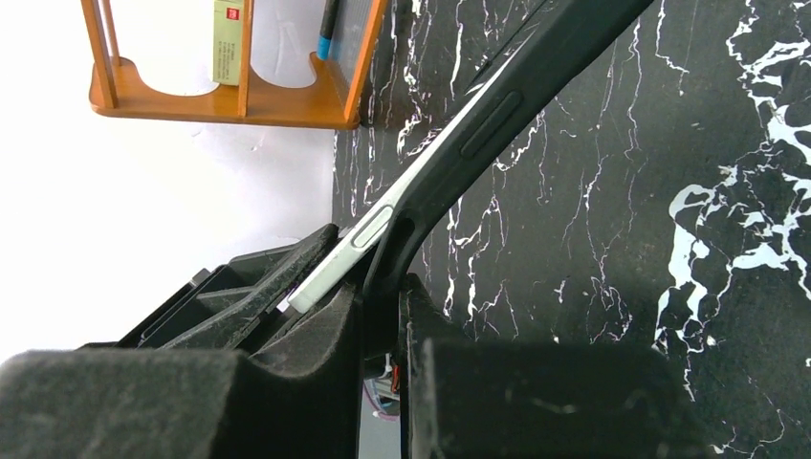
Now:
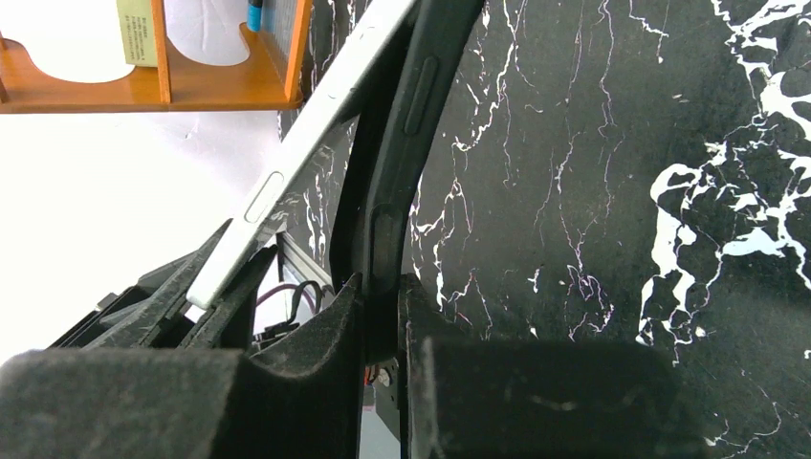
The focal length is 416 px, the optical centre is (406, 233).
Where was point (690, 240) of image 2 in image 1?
[704, 254]
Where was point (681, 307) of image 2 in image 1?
[694, 317]
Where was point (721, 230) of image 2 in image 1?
[731, 245]
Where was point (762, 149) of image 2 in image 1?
[769, 172]
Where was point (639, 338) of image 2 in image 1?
[654, 347]
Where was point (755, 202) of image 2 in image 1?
[761, 219]
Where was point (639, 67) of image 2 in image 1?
[662, 99]
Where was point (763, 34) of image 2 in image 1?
[770, 73]
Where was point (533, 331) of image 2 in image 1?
[556, 340]
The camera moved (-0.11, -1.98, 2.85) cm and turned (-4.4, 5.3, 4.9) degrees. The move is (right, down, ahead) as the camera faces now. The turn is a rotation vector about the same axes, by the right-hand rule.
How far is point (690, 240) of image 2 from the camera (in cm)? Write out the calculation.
Match in image 1: (704, 254)
Lens distortion: small
Corrected for the turn = (704, 254) rotated by (4.4, -5.3, -4.9) degrees = (649, 199)
Parallax in x = 649 − 690 = -41 px
Pixels from centre = 649 − 406 = 243 px
Depth = (focal length × move right − pixels from centre × move ahead) ÷ parallax = (416 × (-0.11) − 243 × 2.85) ÷ (-41) = (-45.76 − 692.55) ÷ (-41) = -738.31 ÷ (-41) = 18.0 cm
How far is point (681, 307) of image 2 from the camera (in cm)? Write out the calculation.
Match in image 1: (694, 317)
Lens distortion: small
Corrected for the turn = (694, 317) rotated by (4.4, -5.3, -4.9) degrees = (642, 259)
Parallax in y = 259 − 307 = -48 px
Pixels from centre = 259 − 233 = 26 px
Depth = (focal length × move down − pixels from centre × move ahead) ÷ parallax = (416 × (-1.98) − 26 × 2.85) ÷ (-48) = (-823.68 − 74.1) ÷ (-48) = -897.78 ÷ (-48) = 18.7 cm
